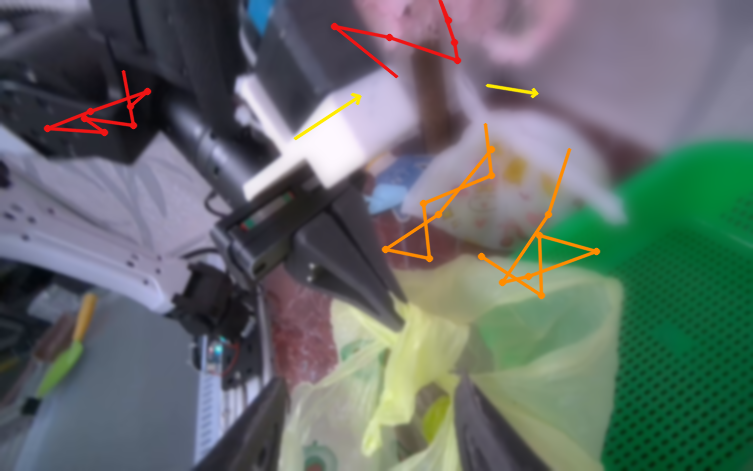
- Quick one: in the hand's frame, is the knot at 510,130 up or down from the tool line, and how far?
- Up by 50 millimeters.
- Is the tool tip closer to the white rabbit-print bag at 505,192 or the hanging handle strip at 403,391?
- The hanging handle strip.
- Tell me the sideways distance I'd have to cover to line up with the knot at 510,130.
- Right by 183 millimeters.
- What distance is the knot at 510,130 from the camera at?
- 347 millimeters.
